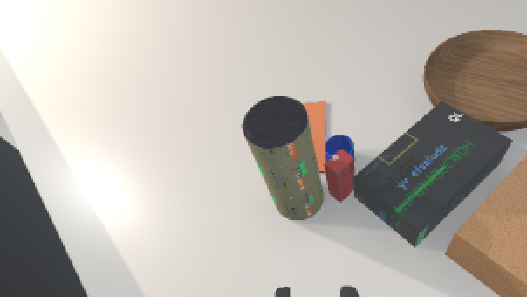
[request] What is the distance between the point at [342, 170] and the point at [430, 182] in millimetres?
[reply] 80
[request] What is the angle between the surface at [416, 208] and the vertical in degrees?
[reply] 90
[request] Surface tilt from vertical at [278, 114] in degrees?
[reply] 90
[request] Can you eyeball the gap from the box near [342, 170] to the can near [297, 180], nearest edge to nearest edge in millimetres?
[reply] 6
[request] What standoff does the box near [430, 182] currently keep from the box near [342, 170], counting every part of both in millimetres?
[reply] 6
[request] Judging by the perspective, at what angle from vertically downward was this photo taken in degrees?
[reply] 40
